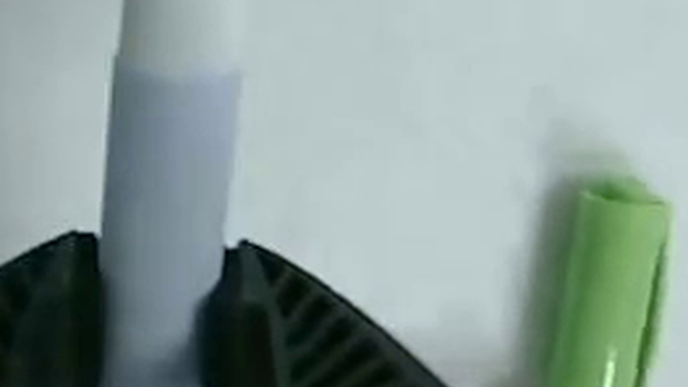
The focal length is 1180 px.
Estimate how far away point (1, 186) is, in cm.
18.7
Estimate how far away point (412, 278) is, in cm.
19.1
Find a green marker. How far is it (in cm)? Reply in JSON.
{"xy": [610, 304], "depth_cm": 18.0}
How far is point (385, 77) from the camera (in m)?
0.185
